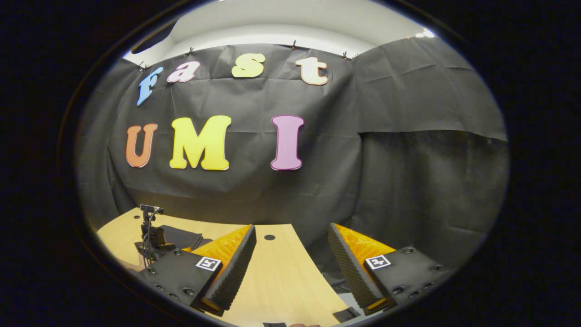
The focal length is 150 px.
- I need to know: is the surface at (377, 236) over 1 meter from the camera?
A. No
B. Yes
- A. No
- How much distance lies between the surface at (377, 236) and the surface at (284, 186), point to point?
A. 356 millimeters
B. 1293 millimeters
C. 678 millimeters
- C. 678 millimeters
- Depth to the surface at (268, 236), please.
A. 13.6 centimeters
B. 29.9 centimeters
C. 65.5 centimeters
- C. 65.5 centimeters
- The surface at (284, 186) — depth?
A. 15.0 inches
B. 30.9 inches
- B. 30.9 inches
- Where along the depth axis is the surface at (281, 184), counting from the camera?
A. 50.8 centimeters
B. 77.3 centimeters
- B. 77.3 centimeters
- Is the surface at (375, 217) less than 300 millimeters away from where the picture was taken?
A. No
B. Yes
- A. No
